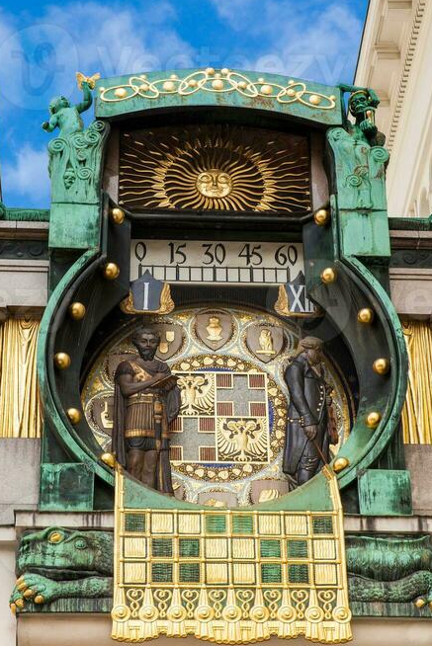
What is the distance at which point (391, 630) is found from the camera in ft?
42.1

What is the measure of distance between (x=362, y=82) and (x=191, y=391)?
15673 millimetres

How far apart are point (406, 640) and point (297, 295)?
350 centimetres

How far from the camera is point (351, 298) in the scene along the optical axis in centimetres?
1436

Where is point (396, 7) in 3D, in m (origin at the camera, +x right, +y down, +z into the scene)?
(3.07, -5.35, 27.19)

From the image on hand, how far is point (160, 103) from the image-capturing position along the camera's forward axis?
1488cm

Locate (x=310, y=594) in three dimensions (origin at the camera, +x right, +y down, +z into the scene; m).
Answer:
(0.76, 2.16, 12.78)

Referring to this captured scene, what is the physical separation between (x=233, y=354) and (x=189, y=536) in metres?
2.21

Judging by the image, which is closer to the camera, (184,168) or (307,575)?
(307,575)

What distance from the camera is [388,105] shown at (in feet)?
97.2

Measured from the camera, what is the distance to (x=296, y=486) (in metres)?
13.8

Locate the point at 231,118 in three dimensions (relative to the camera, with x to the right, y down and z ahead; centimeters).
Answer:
(15, -192, 1505)

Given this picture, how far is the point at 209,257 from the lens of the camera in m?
15.0

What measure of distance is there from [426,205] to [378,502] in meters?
15.2

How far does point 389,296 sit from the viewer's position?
1441 cm

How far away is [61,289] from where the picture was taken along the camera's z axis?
13941 mm

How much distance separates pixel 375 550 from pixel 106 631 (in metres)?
2.25

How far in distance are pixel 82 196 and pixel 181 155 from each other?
4.24 feet

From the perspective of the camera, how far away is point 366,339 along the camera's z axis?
14207 millimetres
